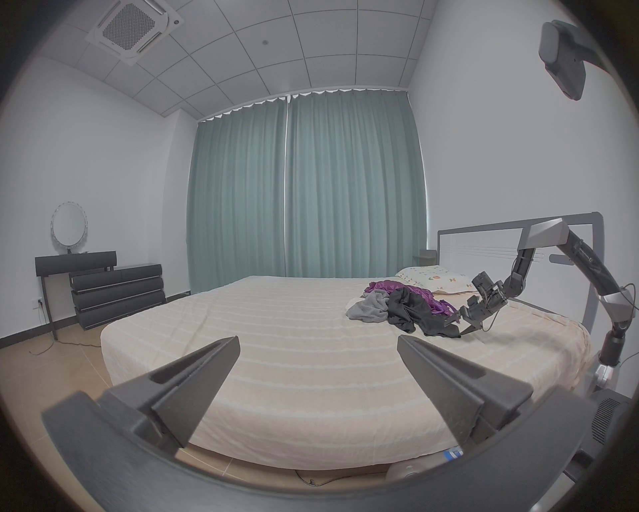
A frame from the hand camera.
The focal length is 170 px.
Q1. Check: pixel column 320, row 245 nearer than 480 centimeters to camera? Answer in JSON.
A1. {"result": true}

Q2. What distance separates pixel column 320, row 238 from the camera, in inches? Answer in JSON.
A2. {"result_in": 77.4}

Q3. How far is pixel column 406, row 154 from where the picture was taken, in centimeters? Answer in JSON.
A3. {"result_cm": 177.6}

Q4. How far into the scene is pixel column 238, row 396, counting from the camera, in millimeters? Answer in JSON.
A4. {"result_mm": 296}

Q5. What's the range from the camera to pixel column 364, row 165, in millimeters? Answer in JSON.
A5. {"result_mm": 1847}

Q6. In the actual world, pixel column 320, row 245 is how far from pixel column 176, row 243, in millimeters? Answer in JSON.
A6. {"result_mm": 2086}

